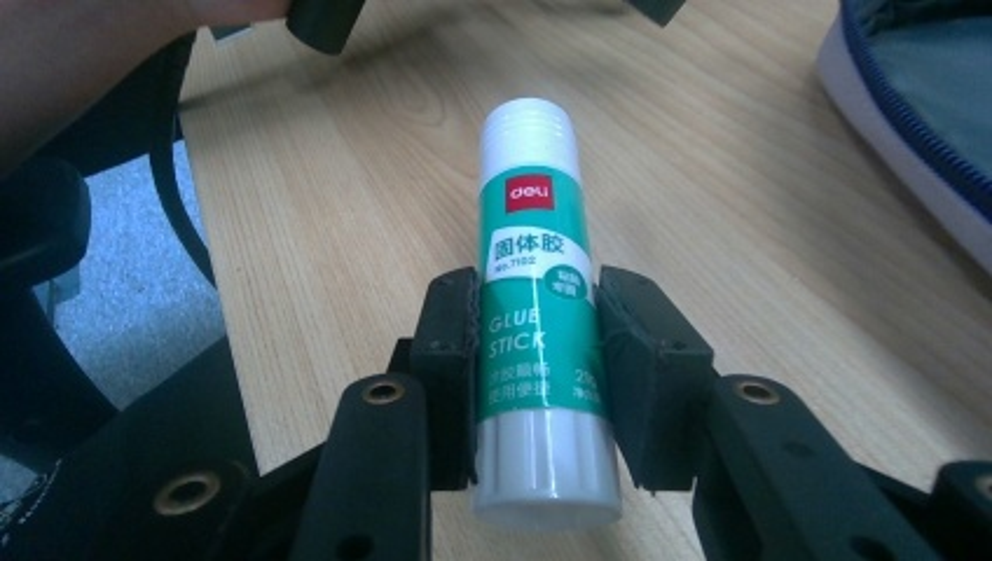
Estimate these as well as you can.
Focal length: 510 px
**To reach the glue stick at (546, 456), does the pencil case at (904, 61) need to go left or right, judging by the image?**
left

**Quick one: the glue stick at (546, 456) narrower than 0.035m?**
yep

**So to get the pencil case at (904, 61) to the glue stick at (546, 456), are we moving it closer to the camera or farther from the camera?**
closer

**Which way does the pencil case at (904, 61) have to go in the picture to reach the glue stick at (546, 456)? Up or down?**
down

